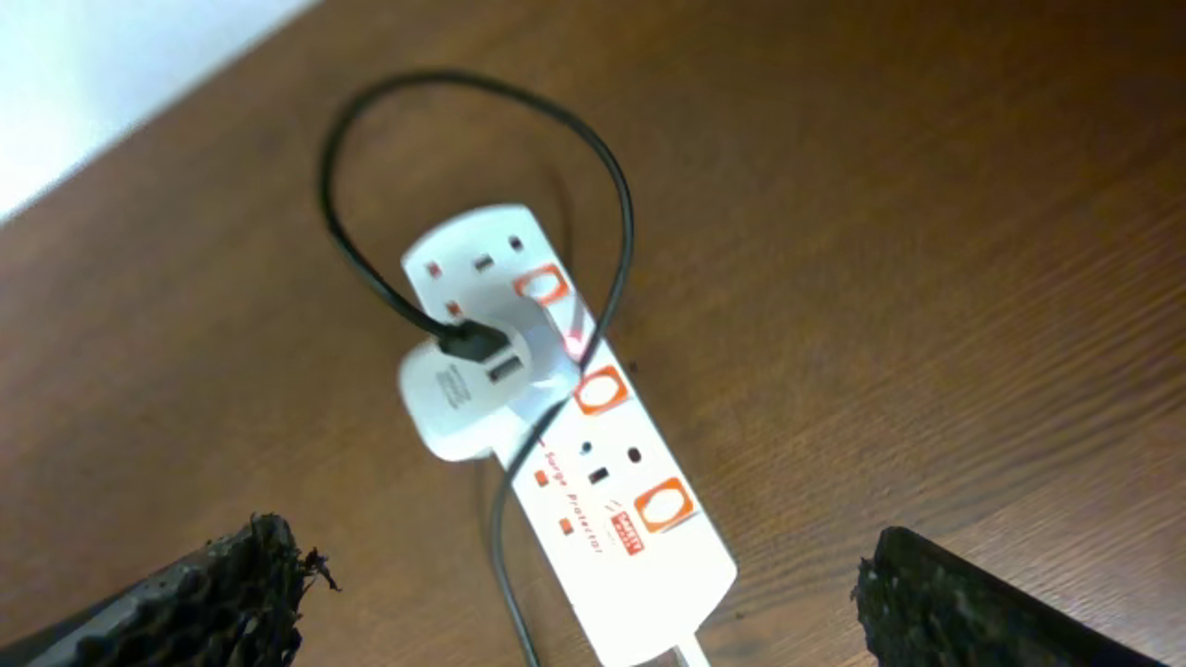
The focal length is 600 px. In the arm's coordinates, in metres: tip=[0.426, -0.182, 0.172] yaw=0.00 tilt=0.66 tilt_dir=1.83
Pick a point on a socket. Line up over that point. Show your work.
Socket: at (593, 471)
Where the gripper would land: (662, 495)
Error right in the picture: about -0.028 m
Error up in the picture: about 0.009 m
Picture right, in the arm's axes = (cos(yaw), sin(yaw)) = (cos(0.00), sin(0.00)) = (1.000, 0.000)
Picture up, in the arm's axes = (-sin(yaw), cos(yaw)) = (0.000, 1.000)
Move = error right * picture right + error up * picture up = -0.028 * (1.000, 0.000) + 0.009 * (0.000, 1.000) = (-0.028, 0.009) m
Target = tip + move = (0.426, -0.182) + (-0.028, 0.009) = (0.398, -0.173) m
Length of the move = sqrt((-0.028)^2 + 0.009^2) = 0.029 m
Lined up before moving (within 0.02 m)? 0.029 >= 0.02, so no
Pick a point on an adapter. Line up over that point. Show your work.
Adapter: at (464, 393)
Where the gripper would land: (662, 495)
Error right in the picture: about -0.073 m
Error up in the picture: about 0.038 m
Picture right, in the arm's axes = (cos(yaw), sin(yaw)) = (cos(0.00), sin(0.00)) = (1.000, 0.000)
Picture up, in the arm's axes = (-sin(yaw), cos(yaw)) = (0.000, 1.000)
Move = error right * picture right + error up * picture up = -0.073 * (1.000, 0.000) + 0.038 * (0.000, 1.000) = (-0.073, 0.038) m
Target = tip + move = (0.426, -0.182) + (-0.073, 0.038) = (0.353, -0.144) m
Length of the move = sqrt((-0.073)^2 + 0.038^2) = 0.082 m
Lined up before moving (within 0.02 m)? 0.082 >= 0.02, so no
